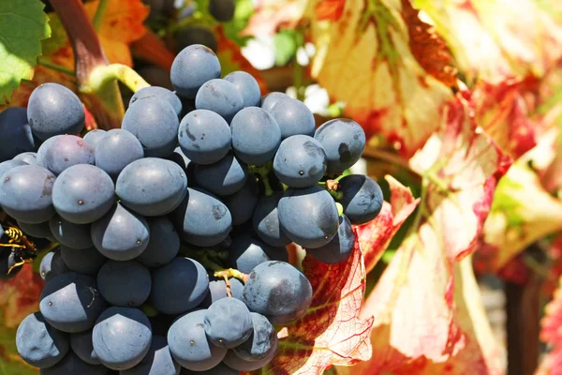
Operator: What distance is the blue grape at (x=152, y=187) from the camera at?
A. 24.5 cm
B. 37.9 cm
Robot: A
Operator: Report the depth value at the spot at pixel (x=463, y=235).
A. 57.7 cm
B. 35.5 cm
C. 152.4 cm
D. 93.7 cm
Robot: B
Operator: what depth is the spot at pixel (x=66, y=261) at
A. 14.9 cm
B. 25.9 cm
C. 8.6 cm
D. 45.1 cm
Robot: B
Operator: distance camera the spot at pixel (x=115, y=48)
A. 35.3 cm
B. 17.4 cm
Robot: A
